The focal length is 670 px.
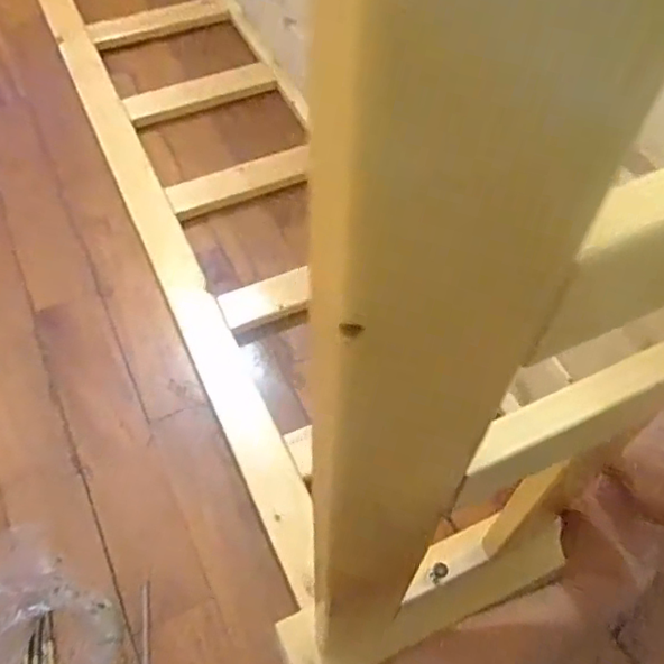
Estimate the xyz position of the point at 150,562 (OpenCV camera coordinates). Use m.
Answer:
(-0.193, 0.246, 0.705)

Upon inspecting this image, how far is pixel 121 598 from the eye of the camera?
0.68m

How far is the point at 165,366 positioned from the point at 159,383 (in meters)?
0.03

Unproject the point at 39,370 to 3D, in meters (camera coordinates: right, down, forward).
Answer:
(-0.362, 0.049, 0.823)

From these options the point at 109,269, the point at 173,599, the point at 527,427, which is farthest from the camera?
the point at 109,269

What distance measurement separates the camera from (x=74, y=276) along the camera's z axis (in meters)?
0.91

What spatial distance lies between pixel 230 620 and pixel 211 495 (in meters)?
0.14

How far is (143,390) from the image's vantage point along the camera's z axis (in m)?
0.82

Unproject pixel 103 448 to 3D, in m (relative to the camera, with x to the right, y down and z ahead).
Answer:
(-0.267, 0.137, 0.777)

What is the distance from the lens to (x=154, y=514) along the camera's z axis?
2.408ft

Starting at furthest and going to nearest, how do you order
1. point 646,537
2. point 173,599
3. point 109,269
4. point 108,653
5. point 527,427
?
point 109,269 > point 173,599 > point 108,653 > point 646,537 > point 527,427

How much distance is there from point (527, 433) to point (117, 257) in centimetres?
74.7

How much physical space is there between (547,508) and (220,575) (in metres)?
0.35

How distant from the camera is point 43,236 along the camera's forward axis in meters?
0.94

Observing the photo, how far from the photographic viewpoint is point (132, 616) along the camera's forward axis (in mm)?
677

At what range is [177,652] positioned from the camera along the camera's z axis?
0.67 m

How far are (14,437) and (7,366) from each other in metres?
0.10

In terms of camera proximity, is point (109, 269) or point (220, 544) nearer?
point (220, 544)

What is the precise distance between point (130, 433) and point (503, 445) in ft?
1.90

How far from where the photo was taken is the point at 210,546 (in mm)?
720

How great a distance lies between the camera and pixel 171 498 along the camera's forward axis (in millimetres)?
747

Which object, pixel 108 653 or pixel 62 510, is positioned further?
pixel 62 510
